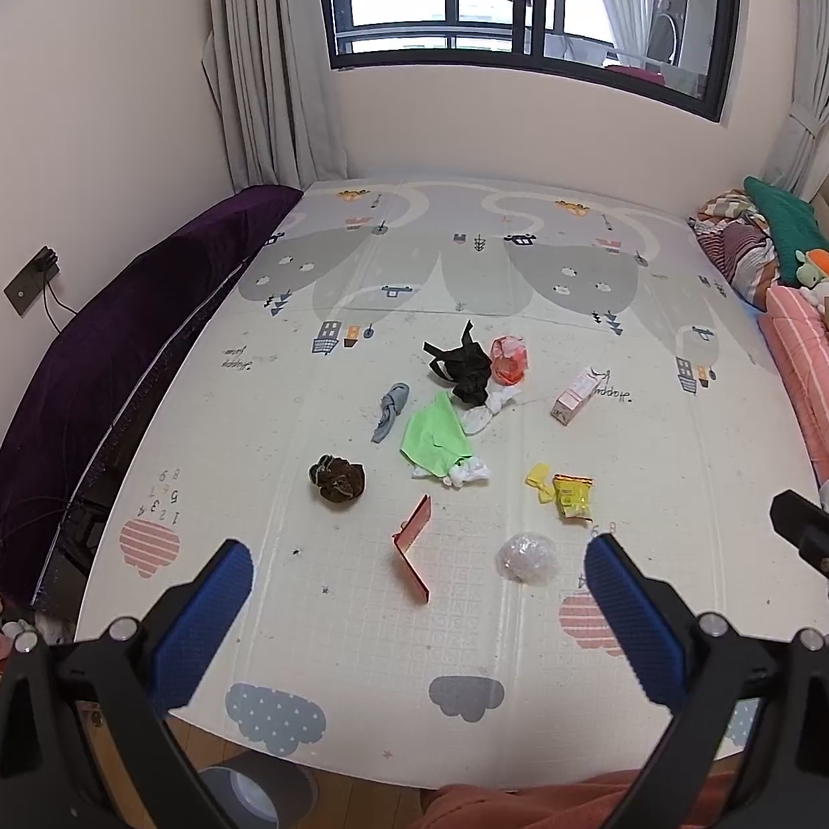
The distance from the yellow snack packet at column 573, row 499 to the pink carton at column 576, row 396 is 18.9 centimeters.
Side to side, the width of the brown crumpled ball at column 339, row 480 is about 9.0 centimeters.
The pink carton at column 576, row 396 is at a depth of 68.7 centimeters.
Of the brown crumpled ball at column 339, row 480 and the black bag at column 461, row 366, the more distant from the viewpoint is the black bag.
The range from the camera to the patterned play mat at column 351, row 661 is 50.4 centimeters.
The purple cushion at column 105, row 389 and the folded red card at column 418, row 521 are 71.5 centimeters apart.
